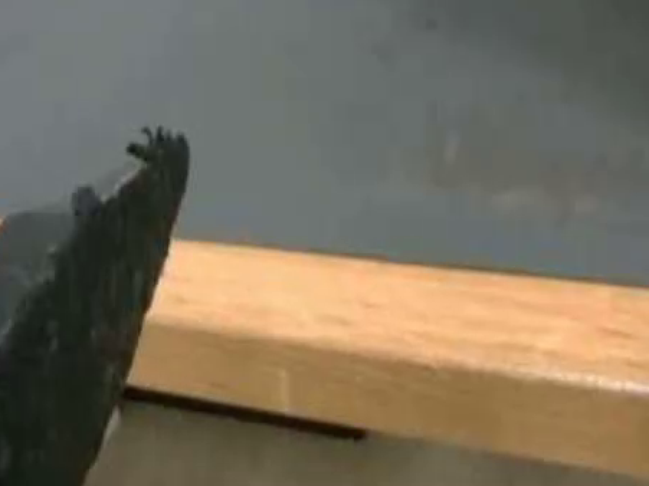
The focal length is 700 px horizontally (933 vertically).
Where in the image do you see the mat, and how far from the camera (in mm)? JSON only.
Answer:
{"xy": [379, 43], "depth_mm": 352}

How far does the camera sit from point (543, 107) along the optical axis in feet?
0.926

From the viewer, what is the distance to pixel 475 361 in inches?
8.17

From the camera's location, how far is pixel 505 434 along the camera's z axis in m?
0.211

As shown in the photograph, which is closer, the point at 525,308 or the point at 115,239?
the point at 115,239

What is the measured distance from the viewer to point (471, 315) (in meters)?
0.217

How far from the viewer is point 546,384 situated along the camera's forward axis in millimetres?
200

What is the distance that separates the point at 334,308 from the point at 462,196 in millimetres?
58

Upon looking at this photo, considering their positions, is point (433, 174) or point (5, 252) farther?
point (433, 174)

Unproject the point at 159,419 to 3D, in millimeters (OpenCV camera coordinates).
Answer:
(-300, 241, 1388)

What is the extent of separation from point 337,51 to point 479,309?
16.7 centimetres

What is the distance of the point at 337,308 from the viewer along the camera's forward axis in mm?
231

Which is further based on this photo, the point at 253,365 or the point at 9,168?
the point at 9,168

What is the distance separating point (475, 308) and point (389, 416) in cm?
3.7

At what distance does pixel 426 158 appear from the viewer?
0.891 feet

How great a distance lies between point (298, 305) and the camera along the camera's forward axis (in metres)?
0.234

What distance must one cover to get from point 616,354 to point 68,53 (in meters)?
0.331

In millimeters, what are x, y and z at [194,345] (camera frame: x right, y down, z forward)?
(-42, 25, 244)
